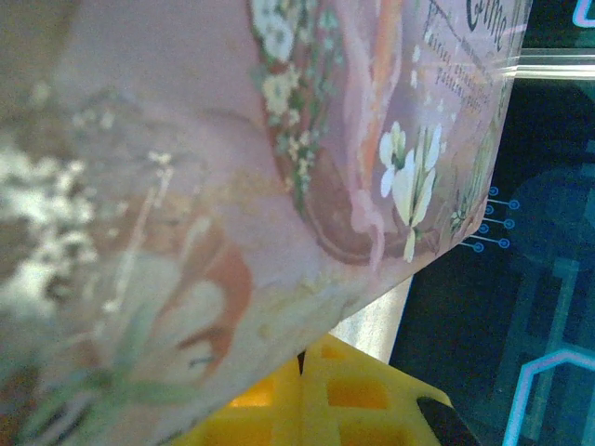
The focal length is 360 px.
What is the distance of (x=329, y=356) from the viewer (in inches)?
3.10

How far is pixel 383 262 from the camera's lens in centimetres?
9.1

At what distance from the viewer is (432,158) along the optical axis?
105mm

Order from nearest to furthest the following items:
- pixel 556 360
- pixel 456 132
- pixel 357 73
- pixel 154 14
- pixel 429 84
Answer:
1. pixel 154 14
2. pixel 357 73
3. pixel 429 84
4. pixel 456 132
5. pixel 556 360

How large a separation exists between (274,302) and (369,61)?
0.047 m

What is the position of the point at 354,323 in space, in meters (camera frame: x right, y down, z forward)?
(0.062, 0.110, 0.393)

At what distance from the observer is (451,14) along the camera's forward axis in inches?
3.72

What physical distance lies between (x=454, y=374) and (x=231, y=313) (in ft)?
2.287

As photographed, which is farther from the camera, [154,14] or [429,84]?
[429,84]

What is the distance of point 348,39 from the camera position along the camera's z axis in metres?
0.060

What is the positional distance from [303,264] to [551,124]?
77.4 cm

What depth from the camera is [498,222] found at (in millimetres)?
658

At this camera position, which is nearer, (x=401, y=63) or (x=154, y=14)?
(x=154, y=14)

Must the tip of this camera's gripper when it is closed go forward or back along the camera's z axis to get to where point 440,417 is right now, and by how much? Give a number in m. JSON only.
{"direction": "back", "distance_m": 0.037}

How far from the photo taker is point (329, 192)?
0.213ft

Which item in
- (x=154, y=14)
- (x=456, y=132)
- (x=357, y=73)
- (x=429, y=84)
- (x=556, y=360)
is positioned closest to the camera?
(x=154, y=14)

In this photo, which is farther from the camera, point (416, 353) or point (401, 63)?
point (416, 353)

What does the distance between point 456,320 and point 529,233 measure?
200 mm

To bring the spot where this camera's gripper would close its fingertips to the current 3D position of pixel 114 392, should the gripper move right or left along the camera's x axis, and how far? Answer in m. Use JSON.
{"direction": "left", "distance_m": 0.022}

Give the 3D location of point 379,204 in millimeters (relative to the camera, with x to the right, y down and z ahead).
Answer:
(19, -4, 82)

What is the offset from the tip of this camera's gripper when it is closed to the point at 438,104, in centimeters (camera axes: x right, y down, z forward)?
(3.8, -6.7, 0.8)

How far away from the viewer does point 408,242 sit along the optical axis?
10.3cm

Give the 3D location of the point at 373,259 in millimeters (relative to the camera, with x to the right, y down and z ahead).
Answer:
(18, 9, 86)

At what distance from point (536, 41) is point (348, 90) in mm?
779

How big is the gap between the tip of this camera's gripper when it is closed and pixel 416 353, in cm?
64.9

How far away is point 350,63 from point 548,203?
71.4 centimetres

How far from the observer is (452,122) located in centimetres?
11.3
